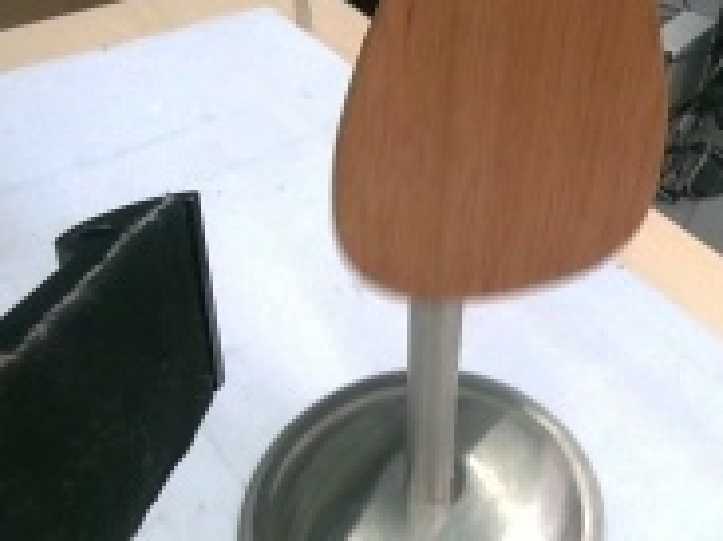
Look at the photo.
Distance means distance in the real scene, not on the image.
- pixel [614, 223] → pixel [203, 519] length: 25 cm.
- pixel [207, 88] → pixel [369, 341] length: 27 cm.
- pixel [483, 179] → pixel [555, 258] length: 3 cm.
- farthest of pixel [559, 80] and pixel [369, 341]: Pixel [369, 341].
- viewer distance to pixel [614, 223]: 19 cm.
